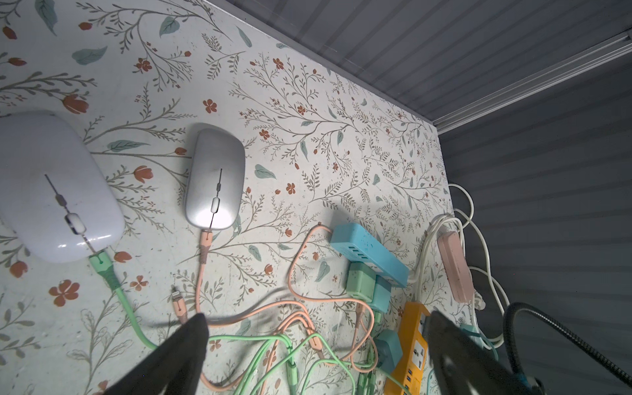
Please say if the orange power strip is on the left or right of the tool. Right.
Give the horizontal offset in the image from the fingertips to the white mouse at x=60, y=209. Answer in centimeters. From here, 19.0 centimeters left.
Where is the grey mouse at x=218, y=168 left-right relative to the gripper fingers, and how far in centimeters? Roughly 10.6 centimeters left for the grey mouse at x=218, y=168.
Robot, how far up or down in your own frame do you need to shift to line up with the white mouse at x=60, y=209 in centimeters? Approximately 0.6 centimeters up.
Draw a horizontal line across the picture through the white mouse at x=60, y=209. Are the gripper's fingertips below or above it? In the picture, the gripper's fingertips are below the white mouse at x=60, y=209.
